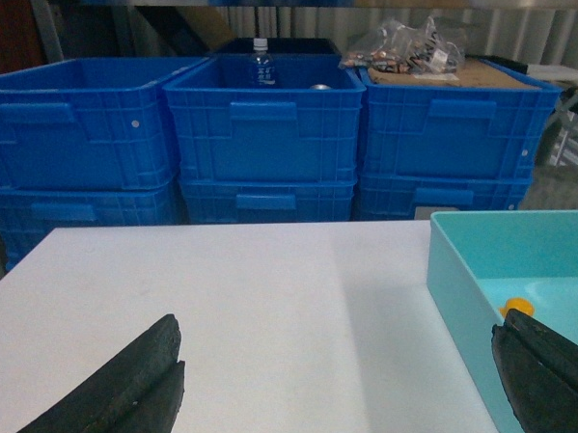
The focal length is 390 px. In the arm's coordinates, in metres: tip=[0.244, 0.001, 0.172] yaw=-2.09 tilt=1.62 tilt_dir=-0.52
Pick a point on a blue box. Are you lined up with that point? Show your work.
Blue box: pixel (464, 275)
Spot straight below the gripper: below the image
Error right in the image: about 0.144 m
Error up in the image: about 0.233 m
Image right, in the arm's axes = (cos(yaw), sin(yaw)) = (cos(-2.09), sin(-2.09)) = (-0.496, -0.868)
Image up, in the arm's axes = (-sin(yaw), cos(yaw)) = (0.868, -0.496)
Move = error right * image right + error up * image up = 0.144 * (-0.496, -0.868) + 0.233 * (0.868, -0.496) = (0.131, -0.241) m
Target = tip + move = (0.244, 0.001) + (0.131, -0.241) = (0.375, -0.240) m
Length of the move = sqrt(0.131^2 + (-0.241)^2) = 0.274 m
Lined up (within 0.02 m)? 0.274 >= 0.02, so no
